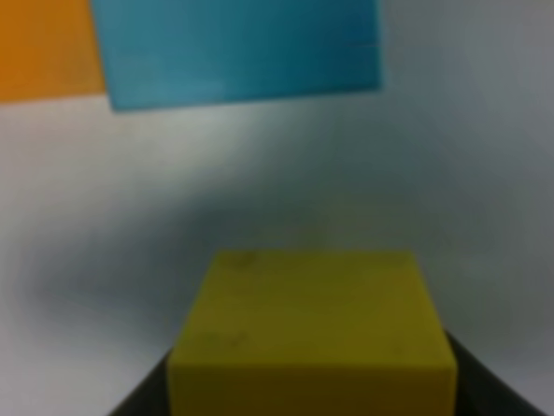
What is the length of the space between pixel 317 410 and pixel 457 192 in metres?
0.051

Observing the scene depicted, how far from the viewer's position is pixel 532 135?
0.104 meters

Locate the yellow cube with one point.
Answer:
[313, 351]

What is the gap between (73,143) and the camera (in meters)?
0.109

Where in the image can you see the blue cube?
[235,46]

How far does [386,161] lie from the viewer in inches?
4.20

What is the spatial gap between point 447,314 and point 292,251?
0.112ft

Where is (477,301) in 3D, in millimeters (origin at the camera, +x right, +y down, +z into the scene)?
(40, 19, 113)

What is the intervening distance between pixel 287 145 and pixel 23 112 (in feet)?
0.164

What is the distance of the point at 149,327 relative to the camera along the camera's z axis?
0.117 meters

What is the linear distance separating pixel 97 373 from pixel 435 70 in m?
0.086

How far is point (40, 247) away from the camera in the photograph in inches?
4.48

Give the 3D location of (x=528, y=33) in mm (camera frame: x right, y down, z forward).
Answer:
(44, -30, 99)

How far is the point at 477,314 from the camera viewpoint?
11.3cm

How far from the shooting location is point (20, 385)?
0.123m

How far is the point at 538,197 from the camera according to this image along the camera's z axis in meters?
0.107
